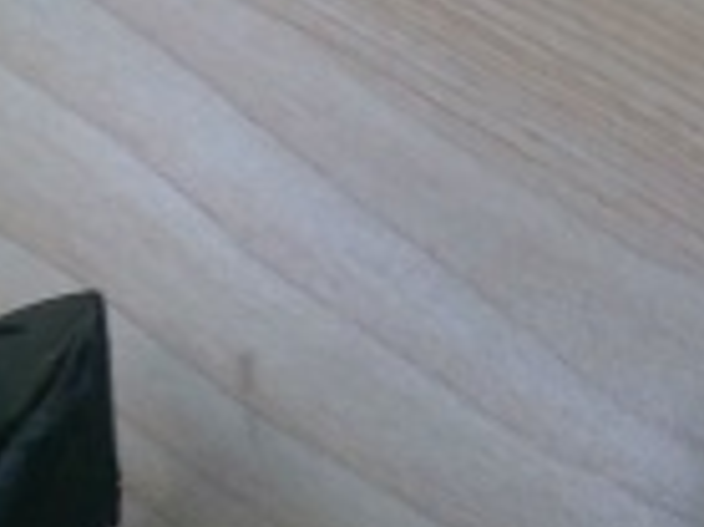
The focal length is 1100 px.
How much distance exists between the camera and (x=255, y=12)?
139 mm

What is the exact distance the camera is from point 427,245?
0.123m

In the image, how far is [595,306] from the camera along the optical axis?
0.119 meters

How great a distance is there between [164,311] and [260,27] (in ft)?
0.130

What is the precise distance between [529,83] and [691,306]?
0.034 metres

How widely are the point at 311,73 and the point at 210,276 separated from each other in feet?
0.096

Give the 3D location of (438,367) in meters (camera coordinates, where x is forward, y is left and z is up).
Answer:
(0.116, -0.009, -0.011)

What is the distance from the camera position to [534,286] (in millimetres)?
120

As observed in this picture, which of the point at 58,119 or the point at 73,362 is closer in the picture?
the point at 73,362

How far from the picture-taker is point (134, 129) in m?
0.131

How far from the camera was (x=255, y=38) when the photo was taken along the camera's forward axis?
13.7cm

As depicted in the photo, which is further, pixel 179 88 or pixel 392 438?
pixel 179 88

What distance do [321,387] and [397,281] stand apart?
0.015m

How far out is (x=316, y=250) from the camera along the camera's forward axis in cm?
12.3

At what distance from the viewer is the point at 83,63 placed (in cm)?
13.6

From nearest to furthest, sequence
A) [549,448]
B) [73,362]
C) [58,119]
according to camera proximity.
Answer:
[73,362]
[549,448]
[58,119]

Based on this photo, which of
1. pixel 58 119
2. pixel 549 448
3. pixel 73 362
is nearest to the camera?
pixel 73 362

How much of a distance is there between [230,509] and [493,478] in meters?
0.027

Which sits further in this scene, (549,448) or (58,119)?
(58,119)

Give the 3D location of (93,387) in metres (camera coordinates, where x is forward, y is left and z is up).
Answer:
(0.085, 0.020, -0.010)

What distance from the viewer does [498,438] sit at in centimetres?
11.2

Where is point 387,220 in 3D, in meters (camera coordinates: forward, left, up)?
(0.124, -0.004, 0.005)

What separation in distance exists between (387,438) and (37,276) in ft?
0.141
